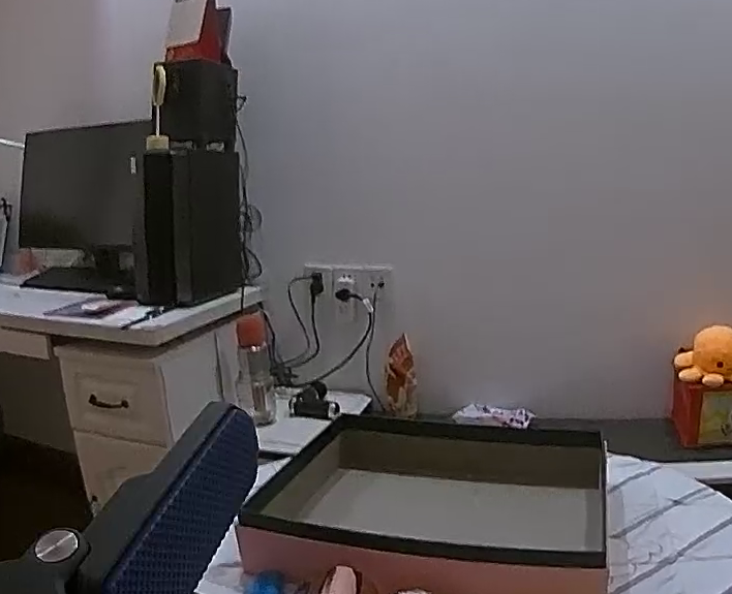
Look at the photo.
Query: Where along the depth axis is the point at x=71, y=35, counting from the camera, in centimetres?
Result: 184.6 centimetres.
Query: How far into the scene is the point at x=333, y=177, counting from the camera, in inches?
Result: 64.7 inches.
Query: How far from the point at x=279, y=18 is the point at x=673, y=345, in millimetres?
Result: 1358 millimetres.
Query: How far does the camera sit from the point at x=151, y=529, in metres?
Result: 0.084 metres.
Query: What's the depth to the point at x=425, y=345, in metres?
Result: 1.647 metres.
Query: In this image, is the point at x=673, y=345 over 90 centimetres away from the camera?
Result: Yes.
